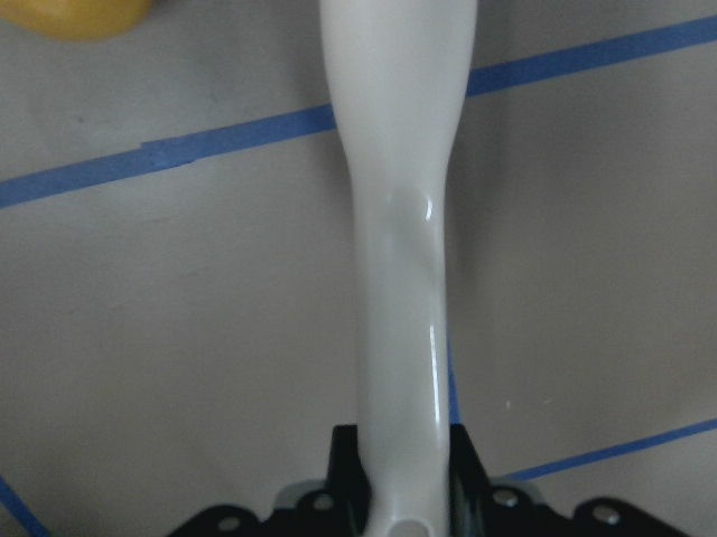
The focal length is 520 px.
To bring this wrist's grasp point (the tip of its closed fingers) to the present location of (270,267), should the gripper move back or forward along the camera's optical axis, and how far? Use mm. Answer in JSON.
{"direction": "forward", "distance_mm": 75}

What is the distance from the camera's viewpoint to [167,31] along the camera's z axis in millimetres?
182

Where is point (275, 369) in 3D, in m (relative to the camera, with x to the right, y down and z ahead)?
(-0.046, 0.053, 0.263)

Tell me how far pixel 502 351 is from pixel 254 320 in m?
0.13

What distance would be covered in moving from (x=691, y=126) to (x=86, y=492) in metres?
0.36

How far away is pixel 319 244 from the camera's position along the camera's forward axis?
0.764ft

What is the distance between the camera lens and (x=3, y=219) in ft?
0.67

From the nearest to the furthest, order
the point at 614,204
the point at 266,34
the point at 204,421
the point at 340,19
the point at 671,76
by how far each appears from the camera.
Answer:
the point at 340,19 → the point at 266,34 → the point at 671,76 → the point at 614,204 → the point at 204,421

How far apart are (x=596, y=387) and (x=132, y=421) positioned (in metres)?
0.26

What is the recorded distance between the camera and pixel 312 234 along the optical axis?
230 millimetres

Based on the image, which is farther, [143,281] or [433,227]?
[143,281]

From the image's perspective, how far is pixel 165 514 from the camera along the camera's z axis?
30.0 cm

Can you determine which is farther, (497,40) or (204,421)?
(204,421)

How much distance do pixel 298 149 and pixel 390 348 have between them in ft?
0.35

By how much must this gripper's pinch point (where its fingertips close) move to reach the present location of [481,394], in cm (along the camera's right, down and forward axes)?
(5.5, 1.4, 13.6)

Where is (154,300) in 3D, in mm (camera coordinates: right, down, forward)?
(-95, 16, 232)

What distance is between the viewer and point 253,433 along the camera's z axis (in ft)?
0.92

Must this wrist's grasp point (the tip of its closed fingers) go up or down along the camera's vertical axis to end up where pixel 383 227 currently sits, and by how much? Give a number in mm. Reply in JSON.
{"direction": "up", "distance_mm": 70}

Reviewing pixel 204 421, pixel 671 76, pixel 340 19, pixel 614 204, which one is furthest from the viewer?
pixel 204 421

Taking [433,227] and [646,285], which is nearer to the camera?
[433,227]

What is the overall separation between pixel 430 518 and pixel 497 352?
0.16m

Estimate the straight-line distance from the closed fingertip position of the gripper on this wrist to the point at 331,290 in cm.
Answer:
10.2

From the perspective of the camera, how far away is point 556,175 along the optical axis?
9.28 inches

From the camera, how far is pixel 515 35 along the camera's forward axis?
0.665 feet

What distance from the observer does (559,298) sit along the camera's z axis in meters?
0.27

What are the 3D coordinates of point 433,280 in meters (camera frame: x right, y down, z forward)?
(0.018, 0.004, 0.134)

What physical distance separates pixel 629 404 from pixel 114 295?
299mm
